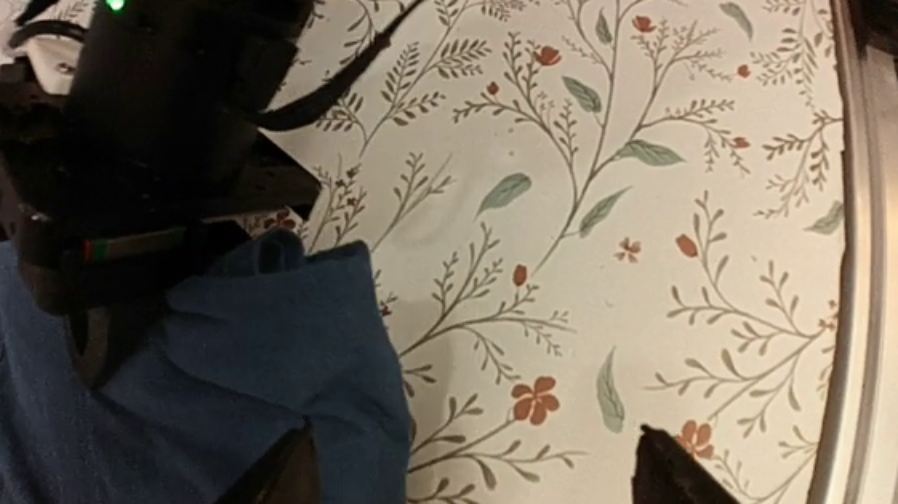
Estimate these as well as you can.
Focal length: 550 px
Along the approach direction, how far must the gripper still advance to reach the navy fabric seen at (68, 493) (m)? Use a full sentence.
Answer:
Projected onto the approach axis, the distance from the fingertips to the navy fabric seen at (68, 493) comes to 0.019 metres.
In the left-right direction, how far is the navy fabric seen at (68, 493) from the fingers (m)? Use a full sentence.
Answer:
The side-to-side move that centers the gripper on the navy fabric seen at (68, 493) is 0.161 metres left.
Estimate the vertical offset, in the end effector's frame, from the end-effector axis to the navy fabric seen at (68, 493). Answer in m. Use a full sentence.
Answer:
For the arm to point straight at the navy fabric seen at (68, 493), its up/down shift in the gripper's own frame is 0.089 metres down.
